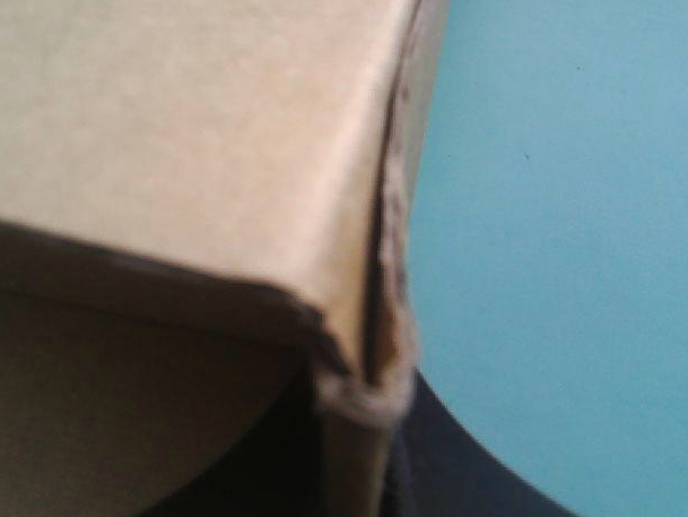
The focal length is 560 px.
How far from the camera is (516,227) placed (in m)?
0.28

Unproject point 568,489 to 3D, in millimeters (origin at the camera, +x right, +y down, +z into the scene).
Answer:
(84, 86, 214)

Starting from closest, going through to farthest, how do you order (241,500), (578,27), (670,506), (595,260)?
(241,500), (670,506), (595,260), (578,27)

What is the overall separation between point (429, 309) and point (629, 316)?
0.293ft

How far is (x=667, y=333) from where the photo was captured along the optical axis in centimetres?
24.9

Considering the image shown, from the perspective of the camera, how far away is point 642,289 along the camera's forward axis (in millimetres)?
261

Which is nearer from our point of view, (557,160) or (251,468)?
(251,468)

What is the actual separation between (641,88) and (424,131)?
14.0cm

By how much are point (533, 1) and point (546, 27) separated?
0.097ft

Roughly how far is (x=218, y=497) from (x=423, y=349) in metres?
0.18

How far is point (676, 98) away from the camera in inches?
13.03

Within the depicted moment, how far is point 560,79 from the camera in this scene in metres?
0.34

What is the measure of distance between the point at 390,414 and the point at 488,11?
1.179 feet

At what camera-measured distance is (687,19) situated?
37.3 centimetres

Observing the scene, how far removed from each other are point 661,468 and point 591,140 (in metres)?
0.17

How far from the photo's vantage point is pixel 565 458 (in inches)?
8.66

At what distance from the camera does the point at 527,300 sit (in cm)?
25.7

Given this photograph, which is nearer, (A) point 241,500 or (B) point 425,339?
(A) point 241,500

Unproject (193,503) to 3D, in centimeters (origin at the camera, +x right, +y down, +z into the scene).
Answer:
(-1.7, 2.7, 6.4)

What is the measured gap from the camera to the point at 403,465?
7.4cm

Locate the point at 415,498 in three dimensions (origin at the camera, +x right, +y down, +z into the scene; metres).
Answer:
(0.008, 0.027, 0.066)

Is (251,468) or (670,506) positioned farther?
(670,506)

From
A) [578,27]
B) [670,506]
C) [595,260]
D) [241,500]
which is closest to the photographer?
[241,500]
